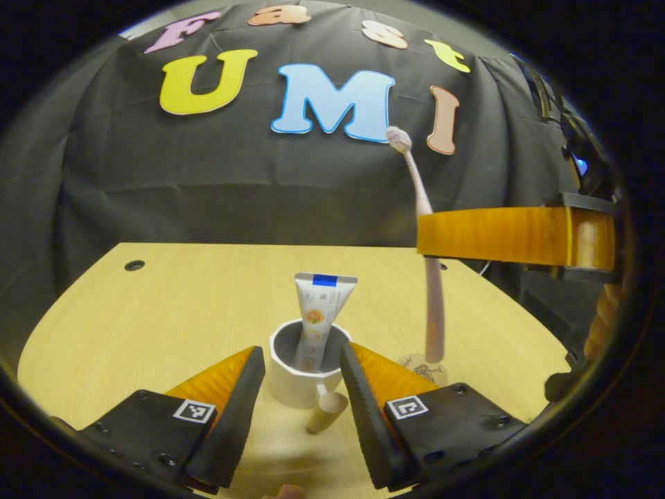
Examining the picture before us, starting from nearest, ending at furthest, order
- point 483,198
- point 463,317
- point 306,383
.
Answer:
point 306,383
point 463,317
point 483,198

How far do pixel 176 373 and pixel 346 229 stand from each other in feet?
2.201

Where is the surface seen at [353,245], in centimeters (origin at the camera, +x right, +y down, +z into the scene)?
(7.6, -1.5, 78.4)

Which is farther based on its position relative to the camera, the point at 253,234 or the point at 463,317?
the point at 253,234

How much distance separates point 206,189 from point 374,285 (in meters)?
0.595

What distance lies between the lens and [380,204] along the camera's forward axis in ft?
2.423

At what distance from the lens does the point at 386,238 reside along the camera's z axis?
790mm

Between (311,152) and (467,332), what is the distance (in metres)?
0.693

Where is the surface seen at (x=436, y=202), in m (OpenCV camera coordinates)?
(0.363, -0.181, 0.689)

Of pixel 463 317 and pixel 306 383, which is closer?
pixel 306 383

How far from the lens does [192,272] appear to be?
434 millimetres

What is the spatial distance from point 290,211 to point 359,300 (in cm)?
40.4

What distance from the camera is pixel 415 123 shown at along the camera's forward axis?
619mm

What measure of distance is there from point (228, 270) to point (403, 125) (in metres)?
0.751

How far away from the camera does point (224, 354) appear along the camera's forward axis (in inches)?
9.90

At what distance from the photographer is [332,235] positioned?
2.481ft

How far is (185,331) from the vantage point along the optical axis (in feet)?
0.876

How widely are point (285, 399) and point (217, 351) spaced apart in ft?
0.426

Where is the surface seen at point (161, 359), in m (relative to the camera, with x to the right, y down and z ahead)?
(-0.228, 0.175, 0.201)

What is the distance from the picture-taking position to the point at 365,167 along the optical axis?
0.683m

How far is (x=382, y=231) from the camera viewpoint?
77.9 cm

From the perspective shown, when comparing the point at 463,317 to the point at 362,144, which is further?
the point at 362,144

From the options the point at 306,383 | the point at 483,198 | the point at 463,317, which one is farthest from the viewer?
the point at 483,198
